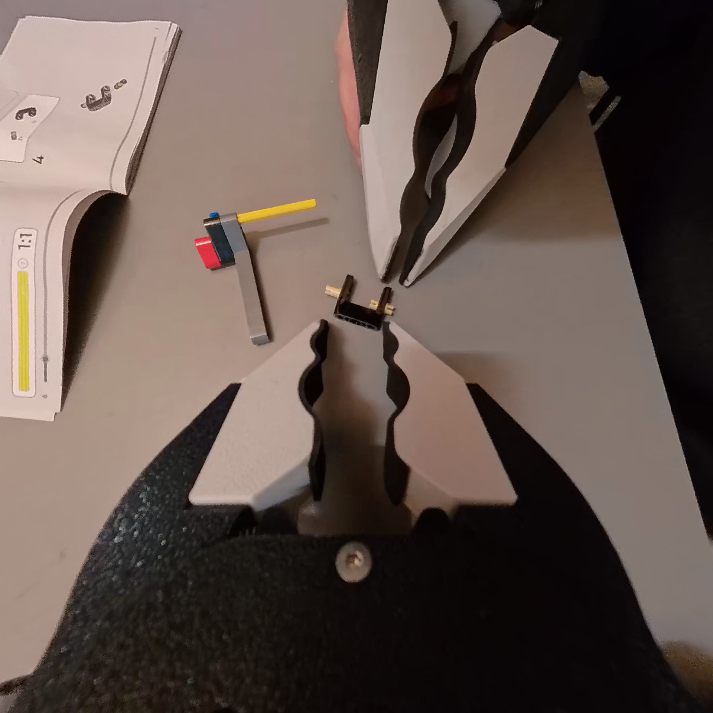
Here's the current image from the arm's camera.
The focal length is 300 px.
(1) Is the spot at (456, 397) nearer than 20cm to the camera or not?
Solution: Yes
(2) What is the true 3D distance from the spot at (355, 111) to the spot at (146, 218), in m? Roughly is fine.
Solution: 0.13
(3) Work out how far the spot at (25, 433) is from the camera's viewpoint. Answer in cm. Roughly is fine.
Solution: 14
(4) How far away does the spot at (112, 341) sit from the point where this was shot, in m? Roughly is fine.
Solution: 0.15
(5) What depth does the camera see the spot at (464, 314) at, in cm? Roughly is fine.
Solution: 16
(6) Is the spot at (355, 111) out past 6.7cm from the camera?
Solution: Yes
